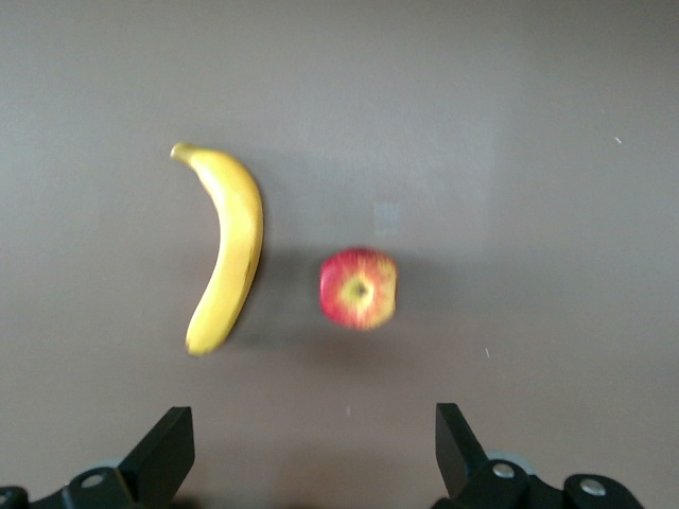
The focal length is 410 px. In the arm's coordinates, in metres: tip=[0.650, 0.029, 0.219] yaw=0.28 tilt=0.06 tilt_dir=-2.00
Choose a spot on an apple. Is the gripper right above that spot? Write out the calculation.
Apple: pixel (359, 275)
Spot straight below the gripper: (338, 306)
Offset right in the image ~ 0.017 m
Offset up in the image ~ 0.025 m
Image right, in the arm's axes = (cos(yaw), sin(yaw)) = (cos(0.28), sin(0.28)) = (0.961, 0.276)
Image up, in the arm's axes = (-sin(yaw), cos(yaw)) = (-0.276, 0.961)
Move = offset right * image right + offset up * image up = 0.017 * (0.961, 0.276) + 0.025 * (-0.276, 0.961) = (0.009, 0.029) m
Goal = tip + move = (0.650, 0.029) + (0.009, 0.029) = (0.659, 0.058) m
Distance to move = sqrt(0.009**2 + 0.029**2) = 0.030 m
Lined up (within 0.02 m)? 0.030 >= 0.02, so no
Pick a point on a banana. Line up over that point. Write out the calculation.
Banana: pixel (231, 188)
Spot straight below the gripper: (338, 306)
Offset right in the image ~ -0.088 m
Offset up in the image ~ 0.098 m
Image right, in the arm's axes = (cos(yaw), sin(yaw)) = (cos(0.28), sin(0.28)) = (0.961, 0.276)
Image up, in the arm's axes = (-sin(yaw), cos(yaw)) = (-0.276, 0.961)
Move = offset right * image right + offset up * image up = -0.088 * (0.961, 0.276) + 0.098 * (-0.276, 0.961) = (-0.112, 0.070) m
Goal = tip + move = (0.650, 0.029) + (-0.112, 0.070) = (0.538, 0.099) m
Distance to move = sqrt((-0.112)**2 + 0.070**2) = 0.132 m
Already lined up (within 0.02 m)? 0.132 >= 0.02, so no
